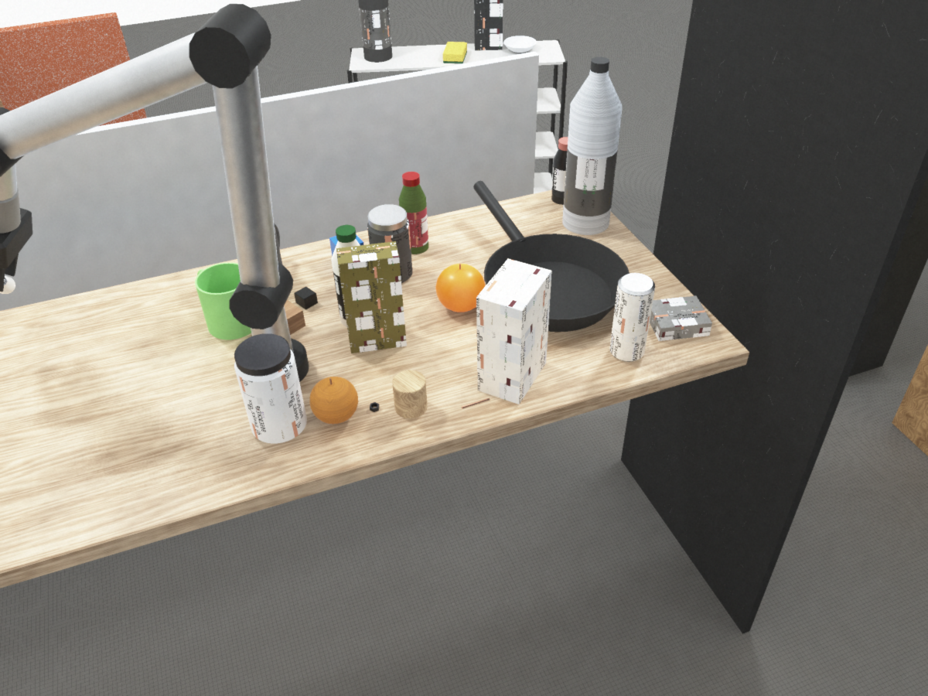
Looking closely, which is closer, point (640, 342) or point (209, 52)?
point (209, 52)

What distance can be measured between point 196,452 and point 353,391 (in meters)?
0.230

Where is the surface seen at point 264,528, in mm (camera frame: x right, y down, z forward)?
(-530, 479, 2194)

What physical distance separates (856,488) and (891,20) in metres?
1.485

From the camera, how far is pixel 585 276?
142.5 cm

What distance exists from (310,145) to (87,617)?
4.155ft

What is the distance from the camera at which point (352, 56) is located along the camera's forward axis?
2576 mm

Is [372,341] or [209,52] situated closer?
[209,52]

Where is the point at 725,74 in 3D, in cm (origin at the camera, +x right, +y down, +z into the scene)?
(46.9, -49.0, 148.3)

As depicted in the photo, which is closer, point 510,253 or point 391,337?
point 391,337

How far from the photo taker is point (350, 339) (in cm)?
127.1

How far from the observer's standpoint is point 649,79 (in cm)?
431.3

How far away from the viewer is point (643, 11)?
5.064m

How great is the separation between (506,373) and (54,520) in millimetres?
622

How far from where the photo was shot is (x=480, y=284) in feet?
4.358

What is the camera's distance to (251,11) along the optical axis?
0.932 m

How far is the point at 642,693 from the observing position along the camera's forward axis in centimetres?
183.5

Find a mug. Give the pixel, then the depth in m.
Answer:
(220, 302), 1.273 m
